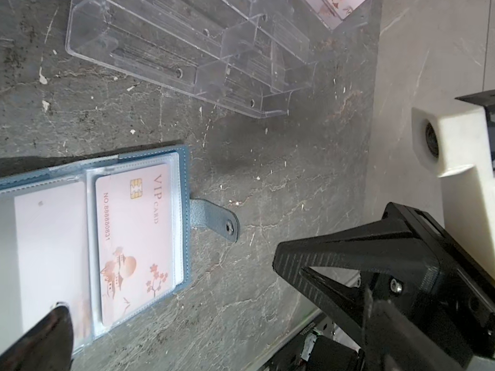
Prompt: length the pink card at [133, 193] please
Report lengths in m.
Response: 0.087

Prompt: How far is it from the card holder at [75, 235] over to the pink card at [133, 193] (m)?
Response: 0.041

